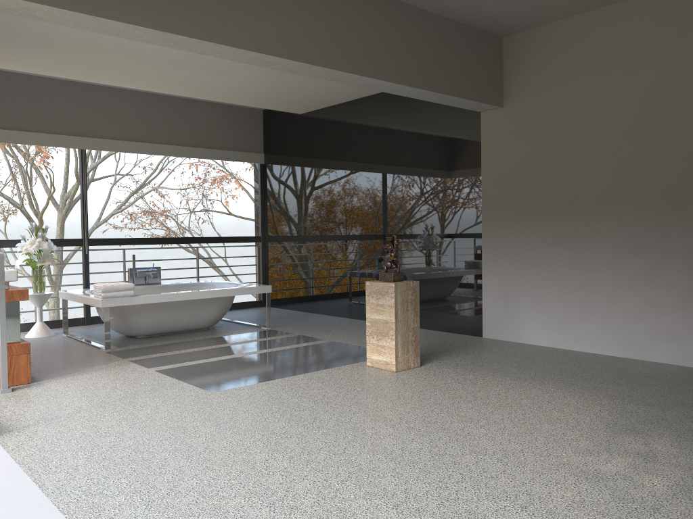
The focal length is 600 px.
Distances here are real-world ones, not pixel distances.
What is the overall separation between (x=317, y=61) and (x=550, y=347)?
10.9 ft

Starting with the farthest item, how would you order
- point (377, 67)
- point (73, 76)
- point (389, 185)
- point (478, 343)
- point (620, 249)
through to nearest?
point (389, 185)
point (73, 76)
point (478, 343)
point (620, 249)
point (377, 67)

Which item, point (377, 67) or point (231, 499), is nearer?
point (231, 499)

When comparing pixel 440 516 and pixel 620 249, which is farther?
pixel 620 249

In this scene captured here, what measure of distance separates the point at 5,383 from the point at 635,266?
4.95 meters

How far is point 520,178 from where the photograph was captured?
5.80 metres

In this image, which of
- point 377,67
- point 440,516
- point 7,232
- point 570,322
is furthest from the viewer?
point 7,232

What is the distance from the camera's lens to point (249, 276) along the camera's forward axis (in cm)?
1107

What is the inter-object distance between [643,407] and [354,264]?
14.5ft

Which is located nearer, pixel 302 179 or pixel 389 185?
pixel 389 185

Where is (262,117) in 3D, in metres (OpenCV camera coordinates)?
(-1.28, -2.07, 9.09)

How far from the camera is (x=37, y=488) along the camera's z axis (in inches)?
102

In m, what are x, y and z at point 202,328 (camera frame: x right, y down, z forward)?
(-1.66, 0.87, 6.93)

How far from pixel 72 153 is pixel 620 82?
7438 millimetres

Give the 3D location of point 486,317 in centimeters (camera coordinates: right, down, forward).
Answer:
(143, 65, 615)

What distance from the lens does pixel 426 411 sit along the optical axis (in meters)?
3.64

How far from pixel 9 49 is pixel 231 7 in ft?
8.90

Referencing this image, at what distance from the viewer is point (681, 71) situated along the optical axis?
15.4 ft

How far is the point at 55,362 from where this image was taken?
17.2ft

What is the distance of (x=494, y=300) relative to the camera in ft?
19.9

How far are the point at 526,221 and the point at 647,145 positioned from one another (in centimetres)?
128

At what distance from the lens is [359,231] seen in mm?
7559

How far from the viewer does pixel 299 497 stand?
247 centimetres
